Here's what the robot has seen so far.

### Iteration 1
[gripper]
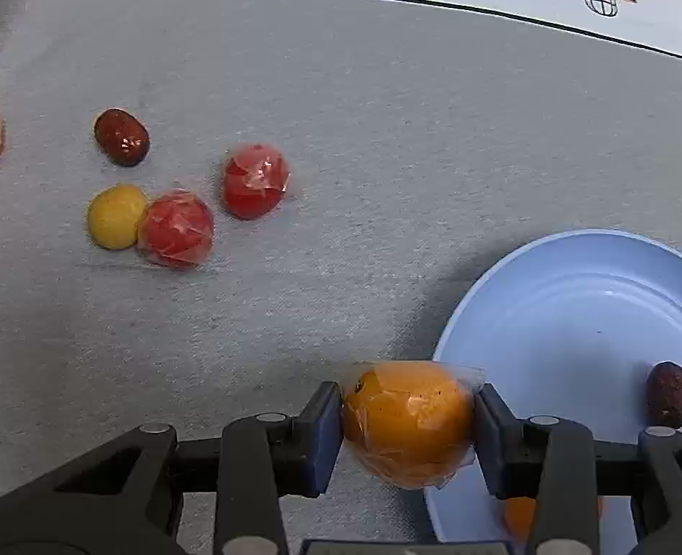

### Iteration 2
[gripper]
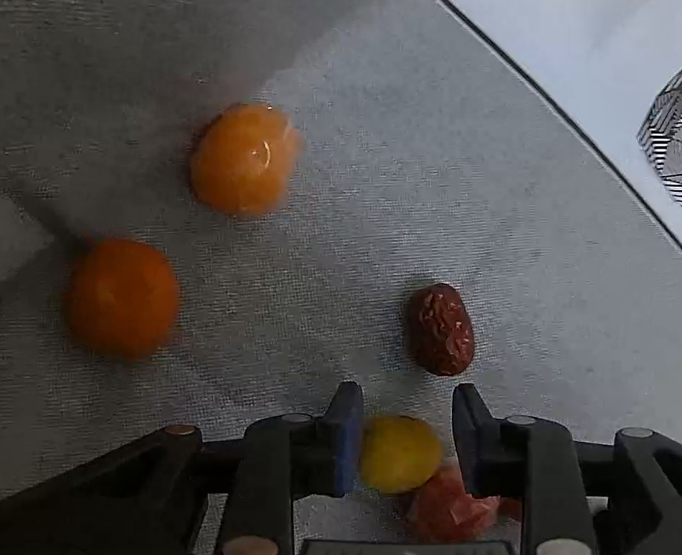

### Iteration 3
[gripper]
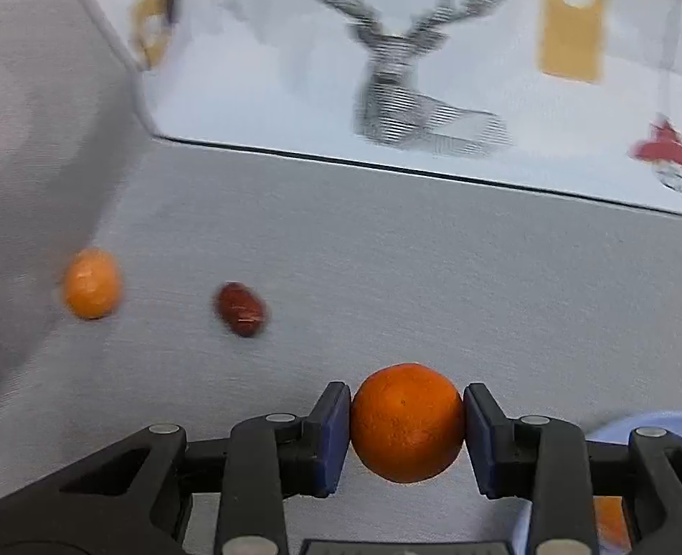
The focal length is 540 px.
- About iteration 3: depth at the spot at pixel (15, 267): 24.1 cm
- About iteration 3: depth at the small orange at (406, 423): 13.6 cm
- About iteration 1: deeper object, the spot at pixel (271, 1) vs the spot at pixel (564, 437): the spot at pixel (271, 1)
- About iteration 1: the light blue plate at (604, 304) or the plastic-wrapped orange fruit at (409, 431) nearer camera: the plastic-wrapped orange fruit
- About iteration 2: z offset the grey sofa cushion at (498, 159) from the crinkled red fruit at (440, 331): 4.5 cm
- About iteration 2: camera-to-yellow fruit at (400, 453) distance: 15.5 cm
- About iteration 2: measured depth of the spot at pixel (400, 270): 20.6 cm
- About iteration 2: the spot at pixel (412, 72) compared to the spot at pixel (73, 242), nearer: the spot at pixel (73, 242)
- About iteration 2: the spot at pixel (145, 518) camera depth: 6.7 cm
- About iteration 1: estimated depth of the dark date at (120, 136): 23.1 cm
